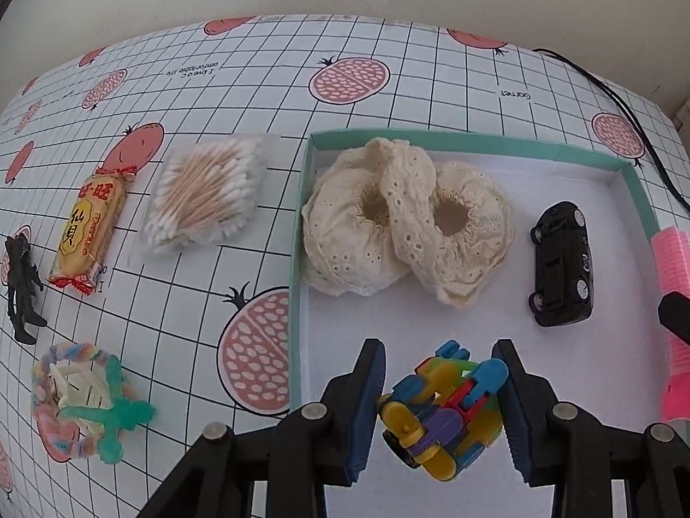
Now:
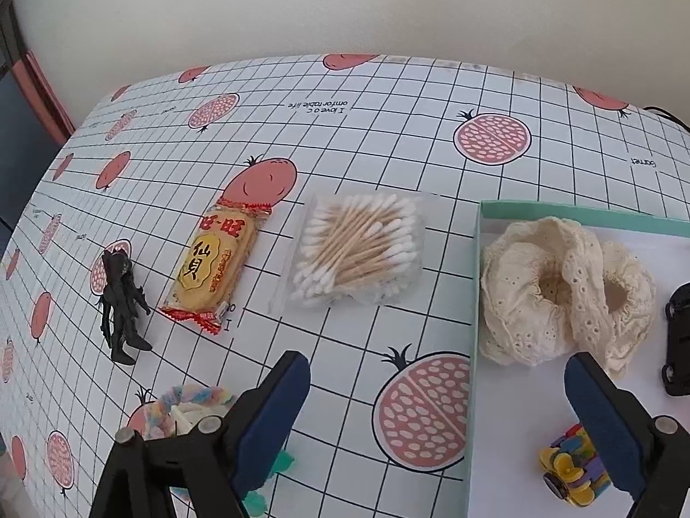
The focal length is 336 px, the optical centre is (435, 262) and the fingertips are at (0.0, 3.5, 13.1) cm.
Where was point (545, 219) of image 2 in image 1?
[372, 141]
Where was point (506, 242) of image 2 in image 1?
[336, 170]
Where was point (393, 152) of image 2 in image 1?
[250, 103]
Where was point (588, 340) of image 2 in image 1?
[411, 257]
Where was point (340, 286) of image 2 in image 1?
[182, 229]
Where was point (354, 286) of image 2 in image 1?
[195, 229]
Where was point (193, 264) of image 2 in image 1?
[70, 231]
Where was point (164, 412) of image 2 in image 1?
[45, 371]
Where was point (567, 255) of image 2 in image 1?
[385, 170]
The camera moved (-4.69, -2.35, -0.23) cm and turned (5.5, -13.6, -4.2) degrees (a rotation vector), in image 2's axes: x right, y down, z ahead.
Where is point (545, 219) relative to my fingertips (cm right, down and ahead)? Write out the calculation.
Match in image 1: (372, 141)
Lens distortion: too large to triangulate
Estimated depth ≈ 16.9 cm
Right of the camera ≈ 5.8 cm
Down from the camera ≈ -2.3 cm
Offset = (right, down, depth) - fingertips = (5.8, -2.3, 16.9) - (0.0, 3.5, 13.1) = (5.8, -5.8, 3.8) cm
Between the fingers? no
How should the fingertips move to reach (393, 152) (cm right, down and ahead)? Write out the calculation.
Match in image 1: (250, 103)
Lens distortion: too large to triangulate
Estimated depth ≈ 24.6 cm
Right of the camera ≈ -3.2 cm
Down from the camera ≈ -8.5 cm
Offset = (right, down, depth) - fingertips = (-3.2, -8.5, 24.6) - (0.0, 3.5, 13.1) = (-3.2, -12.0, 11.5) cm
Between the fingers? no
